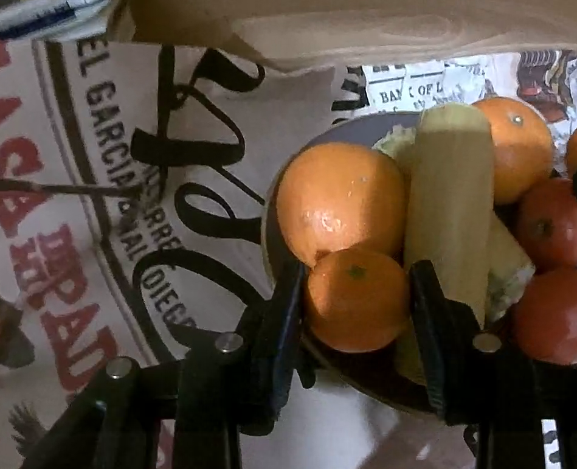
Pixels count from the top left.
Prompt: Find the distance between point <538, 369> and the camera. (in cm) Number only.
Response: 7

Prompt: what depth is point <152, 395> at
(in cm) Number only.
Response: 7

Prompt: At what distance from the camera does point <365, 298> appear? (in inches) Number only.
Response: 4

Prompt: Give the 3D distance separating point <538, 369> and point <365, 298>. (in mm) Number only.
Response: 50

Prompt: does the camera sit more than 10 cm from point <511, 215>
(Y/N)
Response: Y

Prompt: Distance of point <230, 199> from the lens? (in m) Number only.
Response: 0.22

